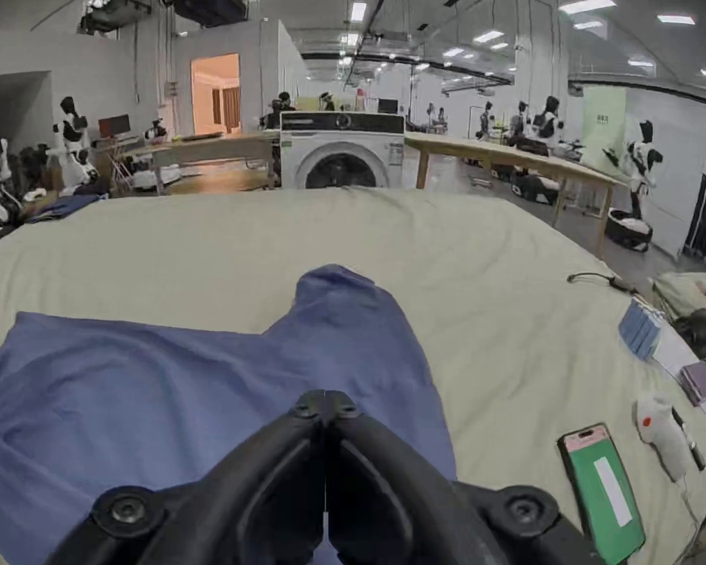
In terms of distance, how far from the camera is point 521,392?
10.60 inches

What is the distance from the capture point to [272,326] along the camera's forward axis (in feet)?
1.026

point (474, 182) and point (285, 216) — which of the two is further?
point (474, 182)

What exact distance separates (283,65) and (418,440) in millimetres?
6896

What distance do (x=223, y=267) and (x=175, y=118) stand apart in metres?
6.499

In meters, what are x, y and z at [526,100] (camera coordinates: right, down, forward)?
(3.761, -3.719, 4.494)

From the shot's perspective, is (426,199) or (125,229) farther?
(426,199)

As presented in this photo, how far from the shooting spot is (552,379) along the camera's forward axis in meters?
0.281

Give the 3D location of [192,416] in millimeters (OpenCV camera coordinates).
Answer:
(-139, 123, 210)

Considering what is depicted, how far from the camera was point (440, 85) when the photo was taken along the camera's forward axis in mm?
6067

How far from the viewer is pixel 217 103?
15.909ft

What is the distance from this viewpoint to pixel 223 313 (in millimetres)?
349

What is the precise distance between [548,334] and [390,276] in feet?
0.861

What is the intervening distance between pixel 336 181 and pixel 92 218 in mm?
1065

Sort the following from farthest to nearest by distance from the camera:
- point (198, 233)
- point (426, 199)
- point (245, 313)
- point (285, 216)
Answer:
point (426, 199) > point (285, 216) > point (198, 233) > point (245, 313)

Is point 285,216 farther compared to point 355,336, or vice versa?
point 285,216

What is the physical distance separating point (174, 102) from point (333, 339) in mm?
6798

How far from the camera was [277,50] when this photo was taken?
438.5cm

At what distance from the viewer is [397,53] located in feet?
19.419

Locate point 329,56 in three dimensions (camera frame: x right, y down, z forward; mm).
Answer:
(-462, -5761, 5781)

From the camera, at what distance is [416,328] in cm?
35.5

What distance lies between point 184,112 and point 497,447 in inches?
272.48

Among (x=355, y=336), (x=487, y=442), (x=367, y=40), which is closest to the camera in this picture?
(x=487, y=442)
